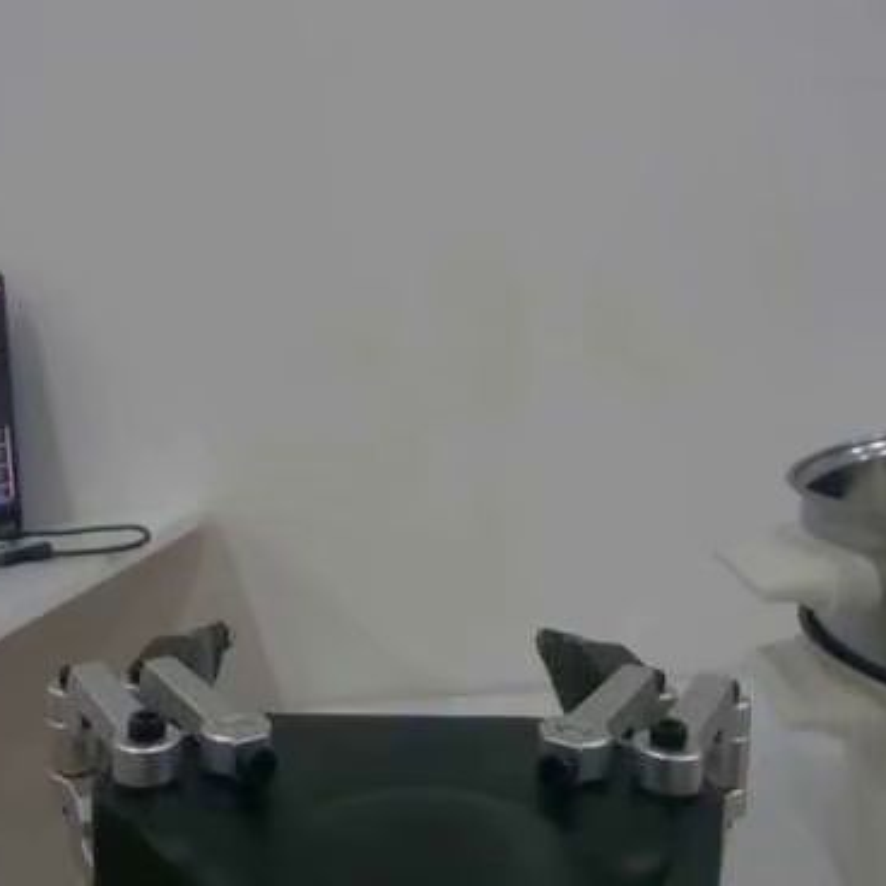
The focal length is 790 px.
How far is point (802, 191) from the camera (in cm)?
62.9
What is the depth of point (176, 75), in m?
0.75
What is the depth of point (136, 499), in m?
0.79
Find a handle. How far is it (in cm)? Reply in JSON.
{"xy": [798, 571], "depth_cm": 33.5}
